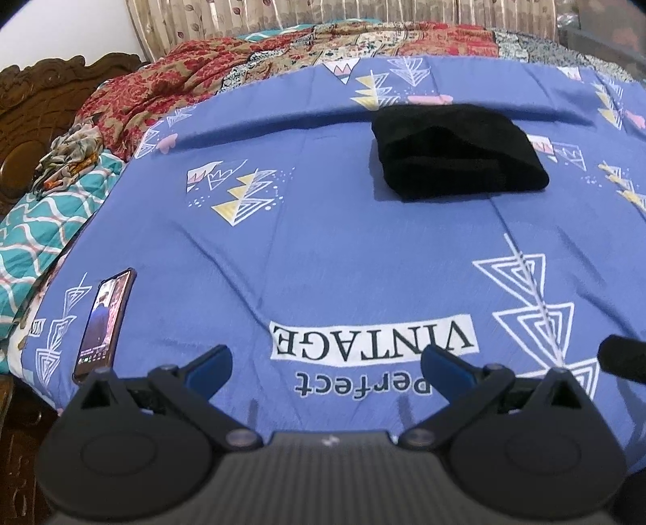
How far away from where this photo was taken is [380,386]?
0.21m

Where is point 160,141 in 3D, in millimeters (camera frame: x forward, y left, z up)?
(640, 443, 364)

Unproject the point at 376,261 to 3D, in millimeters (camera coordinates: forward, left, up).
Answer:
(283, -43, 18)

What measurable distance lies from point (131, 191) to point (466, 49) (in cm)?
83.3

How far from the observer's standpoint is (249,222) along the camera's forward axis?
360 mm

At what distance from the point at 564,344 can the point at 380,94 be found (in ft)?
1.73

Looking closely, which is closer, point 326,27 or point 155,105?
point 155,105

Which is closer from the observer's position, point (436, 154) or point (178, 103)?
point (436, 154)

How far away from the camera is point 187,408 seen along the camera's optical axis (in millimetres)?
69

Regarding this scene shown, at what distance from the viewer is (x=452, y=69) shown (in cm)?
48.4

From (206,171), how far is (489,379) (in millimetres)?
552

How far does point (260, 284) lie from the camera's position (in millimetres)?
290

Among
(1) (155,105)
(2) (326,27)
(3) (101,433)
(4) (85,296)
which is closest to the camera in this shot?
(3) (101,433)

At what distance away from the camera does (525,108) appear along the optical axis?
1.400 feet

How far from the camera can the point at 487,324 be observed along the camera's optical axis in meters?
0.21

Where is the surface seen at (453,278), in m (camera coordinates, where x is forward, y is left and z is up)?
(0.250, -0.106, 0.002)

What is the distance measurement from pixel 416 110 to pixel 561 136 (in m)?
0.34

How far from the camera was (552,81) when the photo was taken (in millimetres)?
431

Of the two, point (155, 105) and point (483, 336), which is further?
point (155, 105)

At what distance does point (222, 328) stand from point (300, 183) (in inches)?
9.14

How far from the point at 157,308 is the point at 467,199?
368mm

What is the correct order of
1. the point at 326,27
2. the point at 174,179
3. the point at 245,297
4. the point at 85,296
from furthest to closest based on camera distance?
the point at 326,27 > the point at 174,179 > the point at 85,296 > the point at 245,297

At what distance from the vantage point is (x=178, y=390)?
77 millimetres
